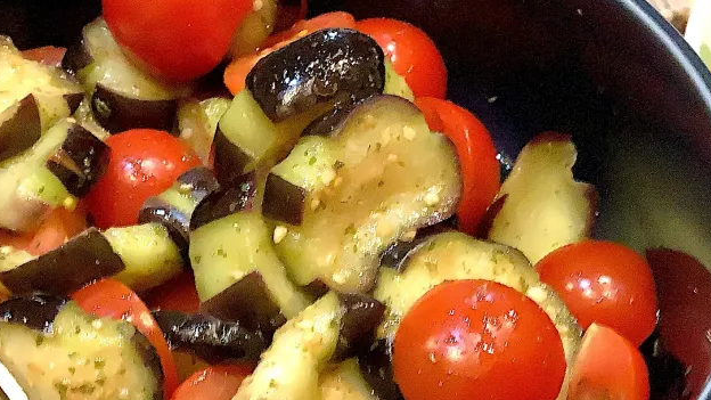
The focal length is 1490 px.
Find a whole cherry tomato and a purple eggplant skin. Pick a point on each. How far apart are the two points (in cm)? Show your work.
Whole cherry tomato: at (476, 359), depth ≈ 24.9 cm
Purple eggplant skin: at (317, 73), depth ≈ 27.6 cm
Difference in the image plane ≈ 5.7 cm
Depth difference = 27.6 − 24.9 = 2.7 cm
Distance = √(difference in the image plane² + depth difference²) = √(5.7² + 2.7²) = 6.3 cm
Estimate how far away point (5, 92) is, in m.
0.304
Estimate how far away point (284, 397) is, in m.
0.251
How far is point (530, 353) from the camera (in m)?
0.251
